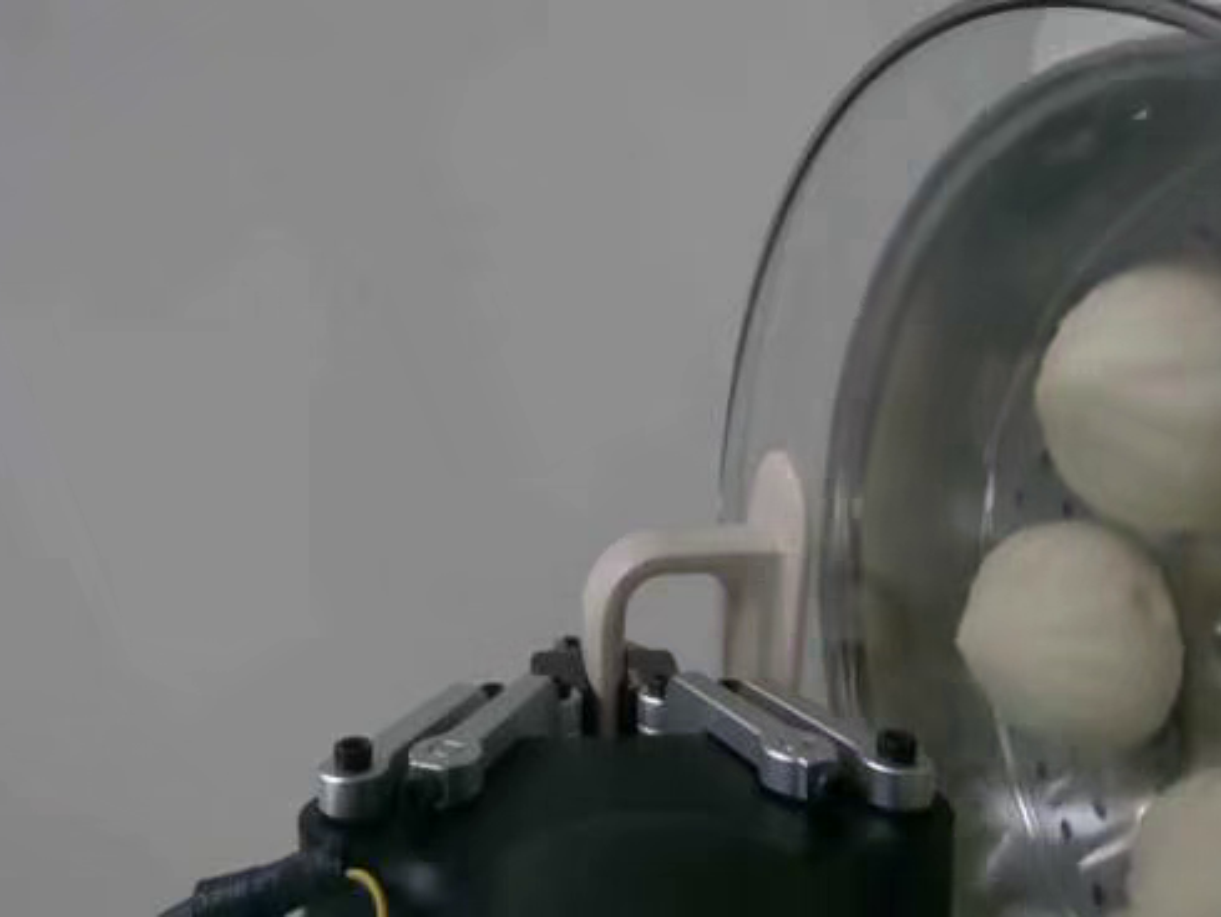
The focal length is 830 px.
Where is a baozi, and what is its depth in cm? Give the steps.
Location: (1174, 389)
Opposite edges: (1183, 265), (1183, 532)
Size in the image = 532 - 265 = 267 px
Real size ≈ 7.6 cm
Depth = focal length · real size / size in the image = 830 · 7.6 / 267 = 23.6 cm
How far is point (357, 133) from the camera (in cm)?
50.3
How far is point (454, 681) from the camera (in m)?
0.533
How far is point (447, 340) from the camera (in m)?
0.516
